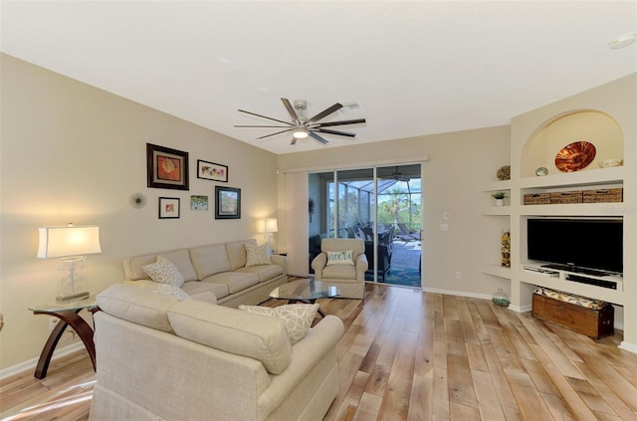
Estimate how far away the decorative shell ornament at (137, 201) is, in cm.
327.9
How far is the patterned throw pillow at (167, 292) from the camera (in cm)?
211.3
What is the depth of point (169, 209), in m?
3.660
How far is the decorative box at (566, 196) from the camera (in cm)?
320.7
